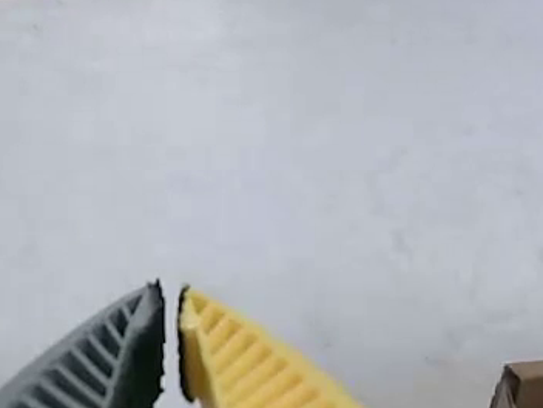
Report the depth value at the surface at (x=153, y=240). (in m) 0.293m.
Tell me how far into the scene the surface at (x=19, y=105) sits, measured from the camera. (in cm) 37.3cm.
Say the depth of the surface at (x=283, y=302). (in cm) 26.3cm.
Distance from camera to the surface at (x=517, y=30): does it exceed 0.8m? No.
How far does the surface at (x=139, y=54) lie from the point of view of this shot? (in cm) 38.8cm.
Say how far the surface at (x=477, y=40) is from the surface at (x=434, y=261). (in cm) 13.6cm.
